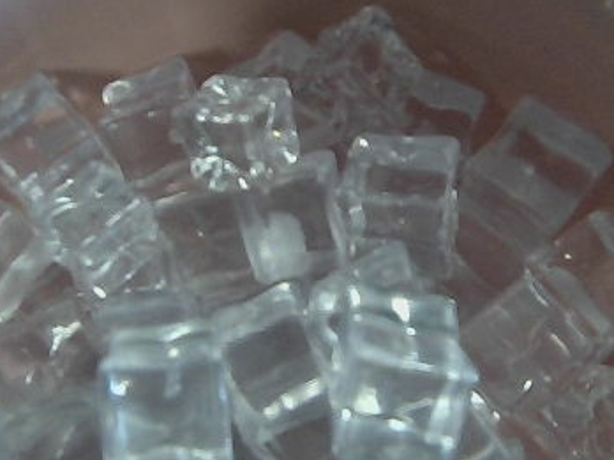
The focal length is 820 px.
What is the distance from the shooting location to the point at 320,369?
0.518 ft

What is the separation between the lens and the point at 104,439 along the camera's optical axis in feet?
0.45

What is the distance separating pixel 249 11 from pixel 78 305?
0.07 m

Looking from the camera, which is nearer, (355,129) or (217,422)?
(217,422)

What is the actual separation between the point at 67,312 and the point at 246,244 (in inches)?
1.63

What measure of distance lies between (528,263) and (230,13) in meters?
0.08

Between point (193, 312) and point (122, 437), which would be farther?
point (193, 312)

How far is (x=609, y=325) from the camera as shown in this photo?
0.574 feet

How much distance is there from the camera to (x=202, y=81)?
0.18 meters

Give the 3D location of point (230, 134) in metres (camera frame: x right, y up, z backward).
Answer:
(-0.015, 0.019, -0.163)

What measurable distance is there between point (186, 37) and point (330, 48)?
0.102 ft

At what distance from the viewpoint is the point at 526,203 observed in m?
0.17

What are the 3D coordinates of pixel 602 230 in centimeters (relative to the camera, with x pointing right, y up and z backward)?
(6.2, 0.0, -17.2)

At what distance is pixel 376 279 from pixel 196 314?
0.04 meters

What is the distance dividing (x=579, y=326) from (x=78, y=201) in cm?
10.8

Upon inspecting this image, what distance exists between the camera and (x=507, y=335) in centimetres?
17.4

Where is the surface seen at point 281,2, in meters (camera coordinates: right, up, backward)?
(-0.005, 0.046, -0.162)

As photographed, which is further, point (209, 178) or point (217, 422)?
point (209, 178)

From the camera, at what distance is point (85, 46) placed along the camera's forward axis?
0.16 meters

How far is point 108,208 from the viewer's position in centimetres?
16.4

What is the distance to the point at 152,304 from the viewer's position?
160 mm
